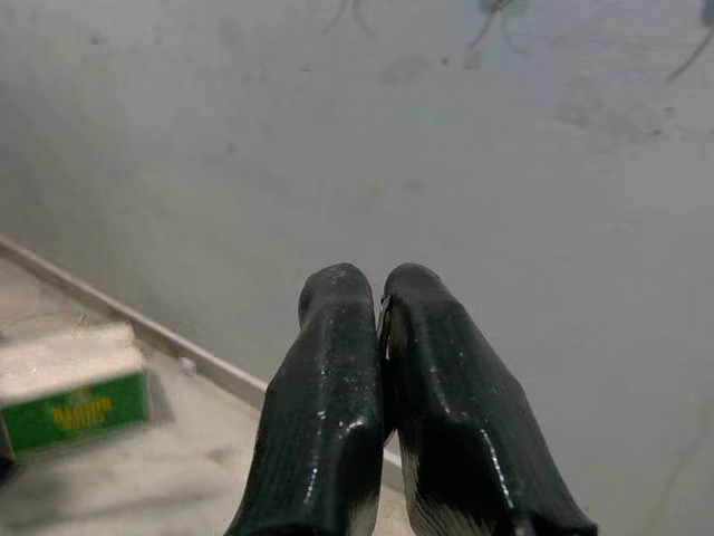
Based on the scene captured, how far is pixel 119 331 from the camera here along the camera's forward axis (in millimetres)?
1055

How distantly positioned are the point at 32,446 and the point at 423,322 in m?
1.187

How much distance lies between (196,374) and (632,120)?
1.108 m

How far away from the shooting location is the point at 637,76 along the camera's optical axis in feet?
1.653

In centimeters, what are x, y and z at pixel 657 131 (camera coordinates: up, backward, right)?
(15.4, -51.2, 34.4)

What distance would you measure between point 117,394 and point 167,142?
0.567m

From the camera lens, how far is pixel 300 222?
0.851 meters

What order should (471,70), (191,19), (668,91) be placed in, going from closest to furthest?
(668,91) → (471,70) → (191,19)

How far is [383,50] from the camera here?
65.3 cm

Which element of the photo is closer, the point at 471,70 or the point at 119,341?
the point at 471,70

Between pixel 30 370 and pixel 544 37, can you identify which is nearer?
pixel 544 37

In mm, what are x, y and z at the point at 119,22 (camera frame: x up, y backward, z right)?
(487, -899, -476)

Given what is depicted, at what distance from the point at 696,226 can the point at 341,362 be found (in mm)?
615

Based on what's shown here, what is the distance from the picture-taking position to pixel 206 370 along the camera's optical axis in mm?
1186

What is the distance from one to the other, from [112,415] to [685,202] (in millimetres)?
1141

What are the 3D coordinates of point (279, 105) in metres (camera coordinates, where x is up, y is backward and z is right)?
(0.284, -0.800, -0.138)

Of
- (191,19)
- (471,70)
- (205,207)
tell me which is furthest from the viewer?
(205,207)

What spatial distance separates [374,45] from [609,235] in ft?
1.379

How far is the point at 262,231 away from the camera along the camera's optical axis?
2.959 feet

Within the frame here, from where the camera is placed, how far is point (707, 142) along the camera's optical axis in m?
0.492

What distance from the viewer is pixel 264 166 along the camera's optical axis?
0.852 meters

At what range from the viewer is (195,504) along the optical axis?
0.889 metres

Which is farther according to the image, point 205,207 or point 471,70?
point 205,207
